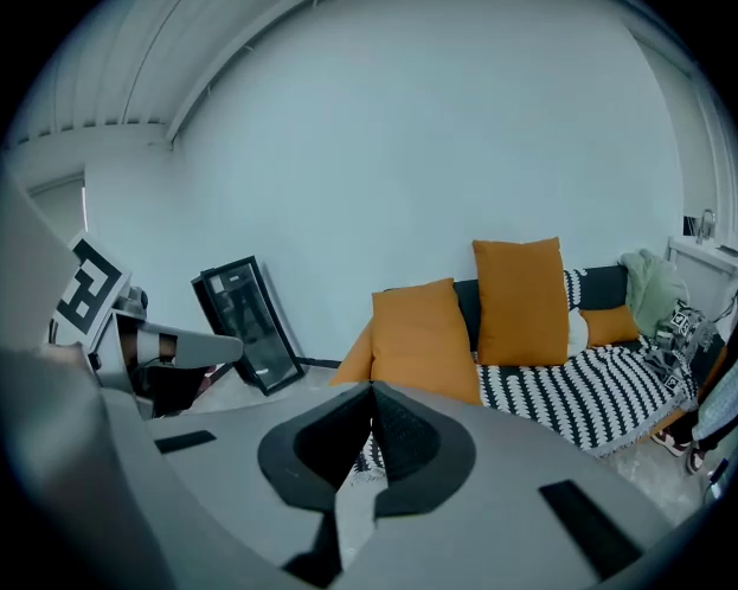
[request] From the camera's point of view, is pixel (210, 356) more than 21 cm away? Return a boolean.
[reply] False
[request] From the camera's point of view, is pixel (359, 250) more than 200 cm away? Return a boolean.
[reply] False
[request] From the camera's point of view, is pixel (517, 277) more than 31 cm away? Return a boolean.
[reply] True
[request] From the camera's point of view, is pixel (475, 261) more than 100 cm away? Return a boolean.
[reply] False
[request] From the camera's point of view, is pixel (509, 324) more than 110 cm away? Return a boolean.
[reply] False
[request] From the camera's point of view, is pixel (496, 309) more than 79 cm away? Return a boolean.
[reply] False
